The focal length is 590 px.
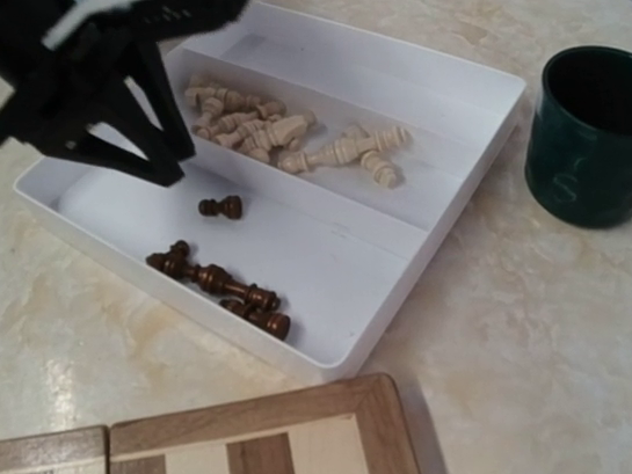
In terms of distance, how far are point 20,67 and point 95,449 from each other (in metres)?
0.192

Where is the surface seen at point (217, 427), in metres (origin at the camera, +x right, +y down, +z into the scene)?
(-0.048, 0.091, 0.275)

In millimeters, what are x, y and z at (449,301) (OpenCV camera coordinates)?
(78, 38, 339)

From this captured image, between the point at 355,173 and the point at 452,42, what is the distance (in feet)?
0.622

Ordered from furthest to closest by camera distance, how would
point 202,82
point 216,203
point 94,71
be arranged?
point 202,82 → point 216,203 → point 94,71

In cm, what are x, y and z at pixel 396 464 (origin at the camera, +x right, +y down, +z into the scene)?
(3.6, 10.4, 25.8)

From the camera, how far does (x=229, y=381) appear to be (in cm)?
31.8

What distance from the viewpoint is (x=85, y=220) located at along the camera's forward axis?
400mm

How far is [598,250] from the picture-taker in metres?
0.351

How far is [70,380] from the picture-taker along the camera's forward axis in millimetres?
325

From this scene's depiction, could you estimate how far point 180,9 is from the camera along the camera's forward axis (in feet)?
0.816

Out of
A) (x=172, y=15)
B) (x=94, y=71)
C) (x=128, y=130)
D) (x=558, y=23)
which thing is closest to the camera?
(x=172, y=15)

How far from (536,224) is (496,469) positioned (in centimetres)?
16.5

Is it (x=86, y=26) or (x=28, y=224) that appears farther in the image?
(x=28, y=224)

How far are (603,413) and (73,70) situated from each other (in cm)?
31.8

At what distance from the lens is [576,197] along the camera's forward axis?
0.342 meters

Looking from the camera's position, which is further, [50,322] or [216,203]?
[216,203]

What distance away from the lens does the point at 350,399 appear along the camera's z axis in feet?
0.918

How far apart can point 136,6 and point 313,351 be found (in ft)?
0.648

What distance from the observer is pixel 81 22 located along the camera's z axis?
26.2cm

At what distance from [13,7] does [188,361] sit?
0.208 metres

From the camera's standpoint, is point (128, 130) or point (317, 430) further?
point (128, 130)

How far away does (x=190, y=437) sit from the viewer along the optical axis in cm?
27.3
